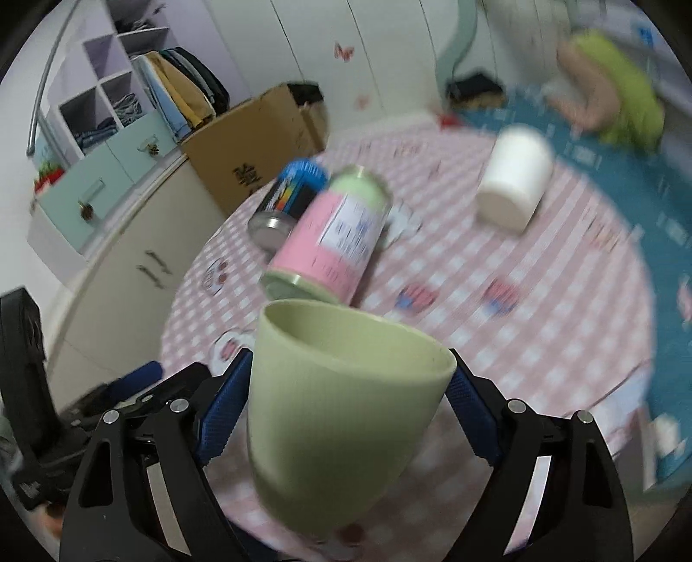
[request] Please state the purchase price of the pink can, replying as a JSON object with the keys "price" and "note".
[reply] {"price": null, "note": "The price cannot be determined from the photo."}
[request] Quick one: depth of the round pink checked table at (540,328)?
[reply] 15.2 cm.
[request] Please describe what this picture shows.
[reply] A black gripper holds a pale cup in front of a round checked surface bearing cans and a white cylindrical object, with cabinets, clothes and a cardboard box in the background.
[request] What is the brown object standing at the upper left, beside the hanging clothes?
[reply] It is a cardboard box.
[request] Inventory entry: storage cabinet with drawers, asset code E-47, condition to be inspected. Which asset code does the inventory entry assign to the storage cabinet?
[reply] Asset code E-47.
